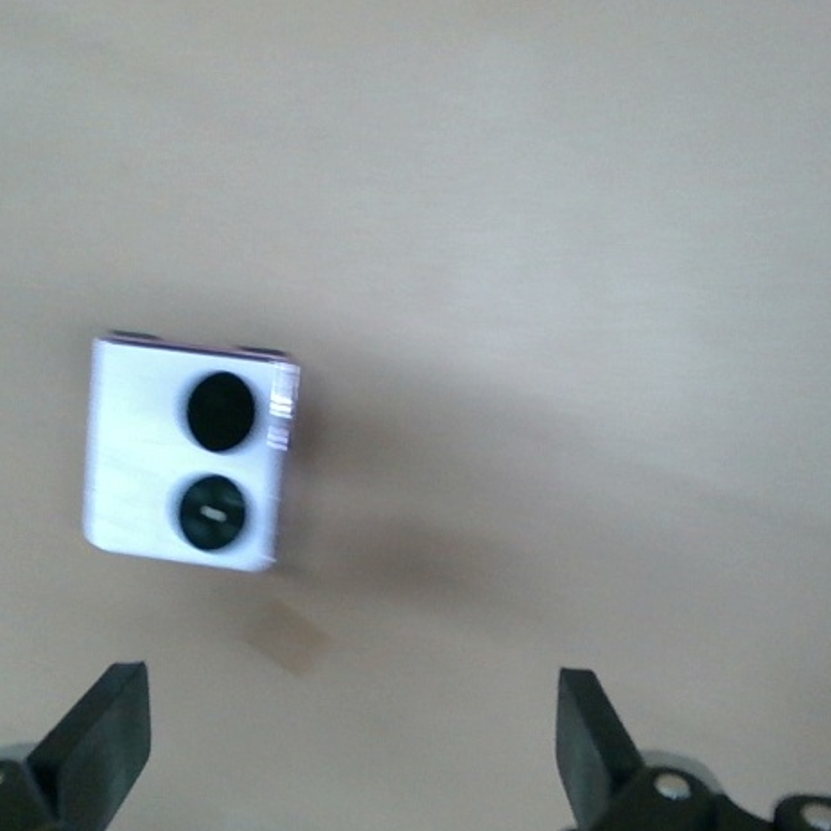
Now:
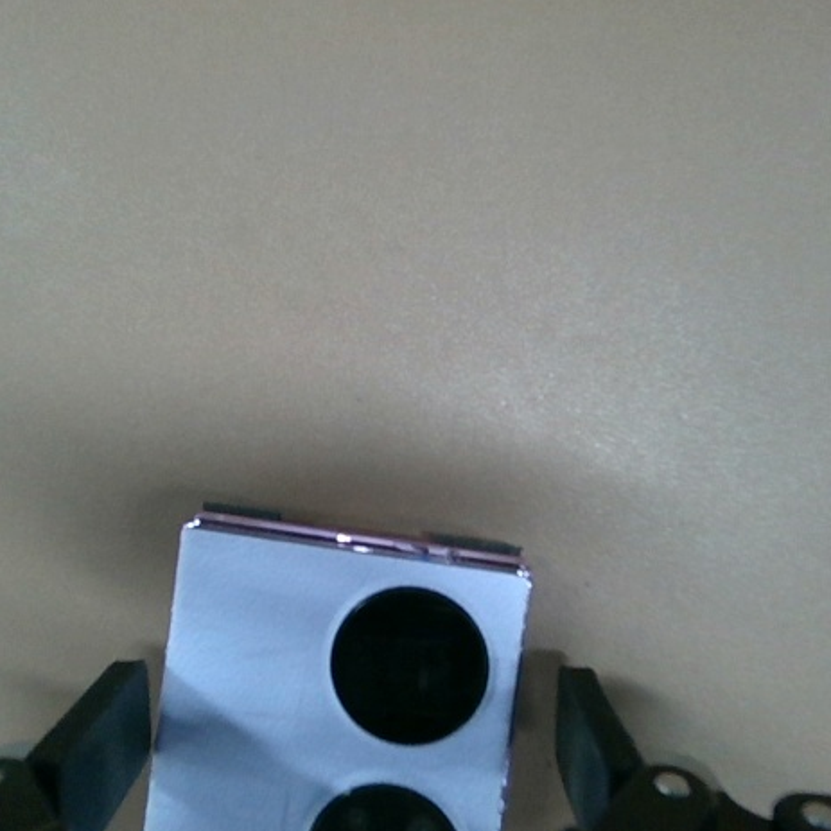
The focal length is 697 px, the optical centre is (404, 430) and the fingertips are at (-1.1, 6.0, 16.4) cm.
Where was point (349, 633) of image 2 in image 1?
[185, 397]
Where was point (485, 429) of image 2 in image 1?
[272, 287]
